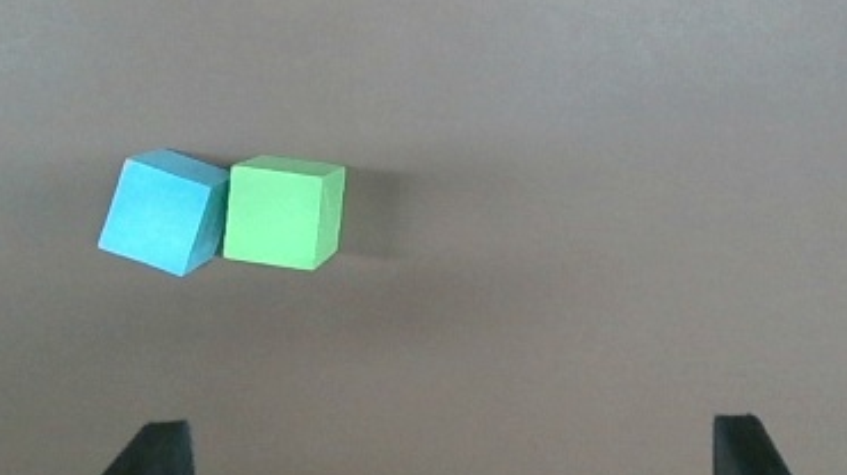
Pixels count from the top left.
> Say whether the green block at (284, 213) is less than 20 cm from the pincer tips. Yes or no?
no
> would 63 cm of forward travel leave the gripper short of the blue block at (167, 213)
Yes or no?
no
> Looking at the image, is the blue block at (167, 213) situated on the gripper's left or right?
left
